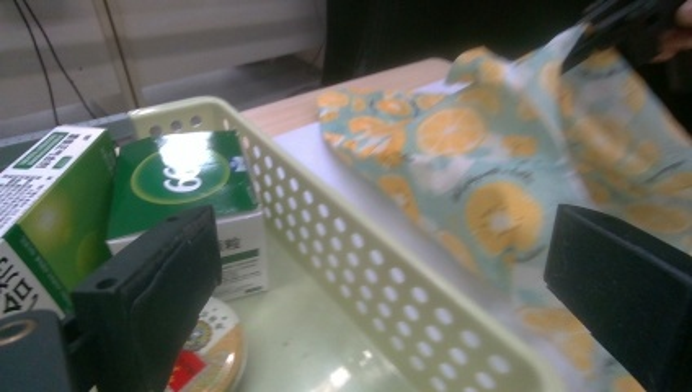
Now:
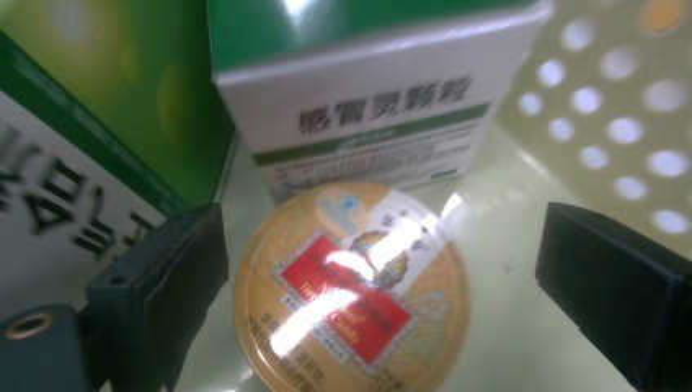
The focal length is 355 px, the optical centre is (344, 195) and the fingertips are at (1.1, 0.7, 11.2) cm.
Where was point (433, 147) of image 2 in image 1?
[236, 273]
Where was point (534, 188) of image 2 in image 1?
[311, 294]
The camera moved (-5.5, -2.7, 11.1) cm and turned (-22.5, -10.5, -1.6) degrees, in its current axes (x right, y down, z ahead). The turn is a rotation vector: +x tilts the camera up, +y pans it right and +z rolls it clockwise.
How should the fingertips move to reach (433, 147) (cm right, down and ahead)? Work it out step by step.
Match in image 1: (236, 273)
Lens distortion: small
With the camera's turn undone = (236, 273) rotated by (22.5, 10.5, 1.6) degrees = (305, 129)
Parallax in x = 305 - 433 = -128 px
Pixels from centre = 305 - 344 = -39 px
Depth = (focal length * move right - pixels from centre * move ahead) / parallax = (355 * (-5.5) - (-39) * 11.1) / (-128) = (-1952.5 - (-432.9)) / (-128) = -1519.6 / (-128) = 11.9 cm
Right of the camera = (x - centre x) * depth / focal length = (433 - 344) * 11.9 / 355 = 3.0 cm
Down from the camera = (y - centre y) * depth / focal length = (147 - 195) * 11.9 / 355 = -1.6 cm
Offset = (right, down, depth) - fingertips = (3.0, -1.6, 11.9) - (1.1, 0.7, 11.2) = (1.9, -2.3, 0.7) cm
Is that point where the fingertips would close? no
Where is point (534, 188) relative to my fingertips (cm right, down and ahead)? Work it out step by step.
Match in image 1: (311, 294)
Lens distortion: small
With the camera's turn undone = (311, 294) rotated by (22.5, 10.5, 1.6) degrees = (376, 152)
Parallax in x = 376 - 534 = -158 px
Pixels from centre = 376 - 344 = 32 px
Depth = (focal length * move right - pixels from centre * move ahead) / parallax = (355 * (-5.5) - 32 * 11.1) / (-158) = (-1952.5 - 355.2) / (-158) = -2307.7 / (-158) = 14.6 cm
Right of the camera = (x - centre x) * depth / focal length = (534 - 344) * 14.6 / 355 = 7.8 cm
Down from the camera = (y - centre y) * depth / focal length = (188 - 195) * 14.6 / 355 = -0.3 cm
Offset = (right, down, depth) - fingertips = (7.8, -0.3, 14.6) - (1.1, 0.7, 11.2) = (6.7, -1.0, 3.4) cm
Is that point where the fingertips would close? no
